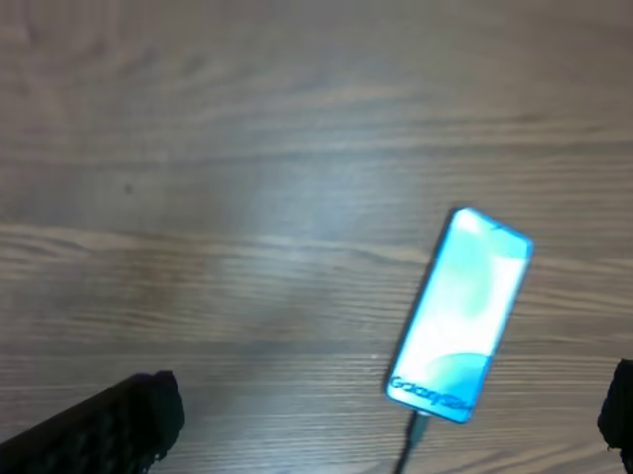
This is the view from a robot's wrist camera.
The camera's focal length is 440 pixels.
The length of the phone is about 16 centimetres.
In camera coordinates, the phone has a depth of 34 centimetres.
